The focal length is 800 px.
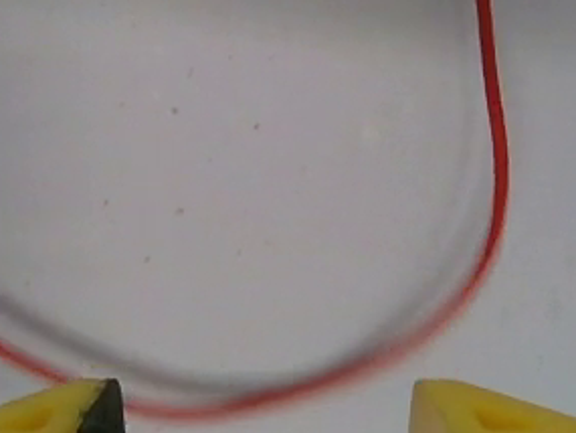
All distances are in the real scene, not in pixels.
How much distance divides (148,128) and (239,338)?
0.175 ft

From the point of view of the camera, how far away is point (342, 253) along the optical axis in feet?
0.63

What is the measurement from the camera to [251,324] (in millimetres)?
191

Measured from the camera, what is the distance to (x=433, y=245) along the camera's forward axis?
196mm

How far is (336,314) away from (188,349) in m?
0.04

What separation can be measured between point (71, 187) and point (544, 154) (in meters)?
0.11

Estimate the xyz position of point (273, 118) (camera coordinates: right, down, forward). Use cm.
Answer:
(-0.3, -2.3, 18.7)

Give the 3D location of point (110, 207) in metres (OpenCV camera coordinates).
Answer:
(-0.041, -0.002, 0.183)

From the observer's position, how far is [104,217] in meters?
0.18

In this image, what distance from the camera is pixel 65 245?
182mm

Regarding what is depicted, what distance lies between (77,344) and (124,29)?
0.07m

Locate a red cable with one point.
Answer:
(494, 90)

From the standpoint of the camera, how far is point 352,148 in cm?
19.1

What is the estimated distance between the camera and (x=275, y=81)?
18.7 centimetres

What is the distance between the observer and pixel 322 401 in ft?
0.64
